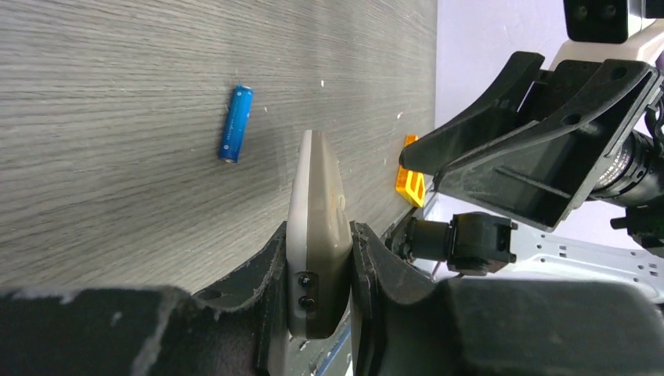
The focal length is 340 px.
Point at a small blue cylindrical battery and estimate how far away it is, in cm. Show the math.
Position in the image: (243, 93)
Opposite edges: (227, 161), (245, 86)
Apparent span = sqrt((245 - 227)^2 + (161 - 86)^2) = 77 px
True span: about 4.2 cm
Distance from the camera = focal length * true span / apparent span = 340 * 4.2 / 77 = 18.5 cm
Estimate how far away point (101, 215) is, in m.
0.130
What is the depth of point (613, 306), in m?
0.033
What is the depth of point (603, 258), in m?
0.439
